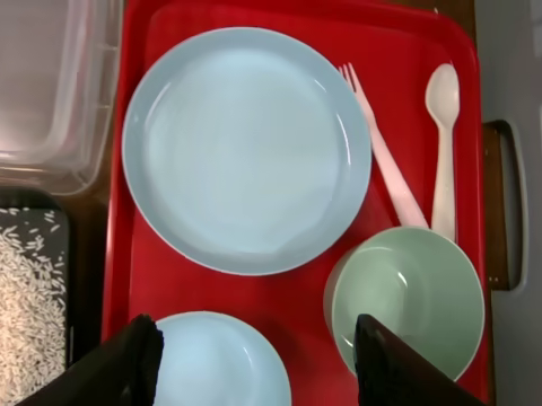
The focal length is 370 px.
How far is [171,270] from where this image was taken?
0.267 meters

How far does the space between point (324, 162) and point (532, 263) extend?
0.602ft

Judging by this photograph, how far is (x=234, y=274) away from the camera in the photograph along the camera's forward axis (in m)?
0.256

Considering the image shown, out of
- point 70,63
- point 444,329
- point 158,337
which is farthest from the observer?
point 444,329

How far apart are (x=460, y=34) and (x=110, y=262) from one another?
344mm

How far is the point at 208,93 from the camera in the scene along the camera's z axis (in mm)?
282

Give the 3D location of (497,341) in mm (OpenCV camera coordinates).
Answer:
(197, 121, 322)

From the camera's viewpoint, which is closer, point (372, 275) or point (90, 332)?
point (90, 332)

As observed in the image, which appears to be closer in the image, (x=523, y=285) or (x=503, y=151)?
(x=523, y=285)

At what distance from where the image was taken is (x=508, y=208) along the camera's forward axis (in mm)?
320

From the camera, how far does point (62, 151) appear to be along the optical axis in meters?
0.181

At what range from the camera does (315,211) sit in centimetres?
29.4

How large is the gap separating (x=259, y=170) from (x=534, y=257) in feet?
0.750

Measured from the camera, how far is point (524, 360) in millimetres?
300

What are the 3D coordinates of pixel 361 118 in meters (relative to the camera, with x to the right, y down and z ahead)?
(0.072, -0.066, 0.292)

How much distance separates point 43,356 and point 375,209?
26.9 cm

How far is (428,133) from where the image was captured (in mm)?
324

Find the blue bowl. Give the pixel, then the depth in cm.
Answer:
(218, 367), 26.4 cm
